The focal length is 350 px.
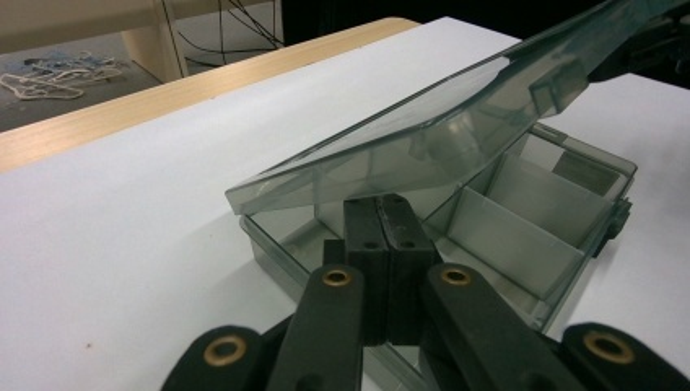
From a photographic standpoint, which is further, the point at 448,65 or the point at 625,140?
the point at 448,65

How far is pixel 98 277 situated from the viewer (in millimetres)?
182

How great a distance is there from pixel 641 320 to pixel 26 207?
1.164 ft

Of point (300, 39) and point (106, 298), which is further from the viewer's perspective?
point (300, 39)

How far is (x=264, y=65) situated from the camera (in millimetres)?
428

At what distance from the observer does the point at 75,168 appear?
0.242 meters

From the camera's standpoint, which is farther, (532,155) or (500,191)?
(532,155)

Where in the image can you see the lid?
(423, 139)

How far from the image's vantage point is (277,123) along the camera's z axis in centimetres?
29.8

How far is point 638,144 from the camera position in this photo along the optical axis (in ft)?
1.011

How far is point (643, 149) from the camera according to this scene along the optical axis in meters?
0.303

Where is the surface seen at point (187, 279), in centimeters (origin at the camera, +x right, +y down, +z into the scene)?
(-8.3, 4.4, 18.5)

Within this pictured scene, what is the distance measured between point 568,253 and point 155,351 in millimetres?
194

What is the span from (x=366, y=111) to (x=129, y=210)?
205 mm

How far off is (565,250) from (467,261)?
0.053 metres

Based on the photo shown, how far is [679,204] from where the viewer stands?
0.253m

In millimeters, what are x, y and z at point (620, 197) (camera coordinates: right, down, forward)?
(149, 1, 189)

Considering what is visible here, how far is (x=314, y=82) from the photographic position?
0.356 m
